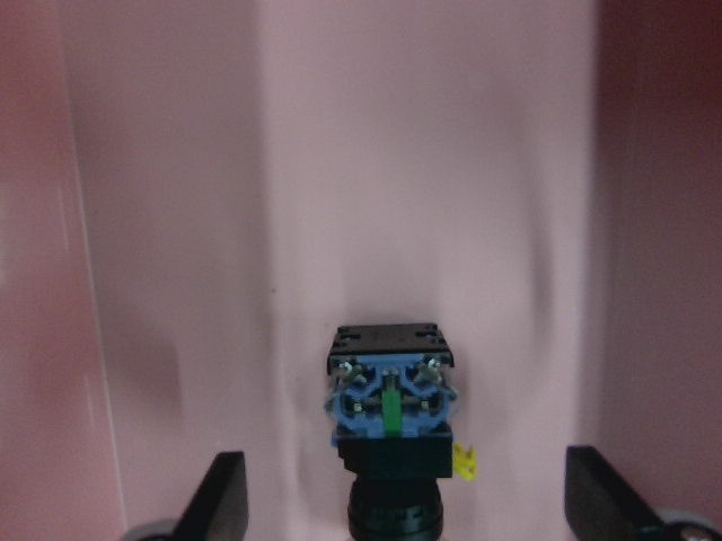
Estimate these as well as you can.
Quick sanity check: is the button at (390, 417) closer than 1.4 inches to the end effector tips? Yep.
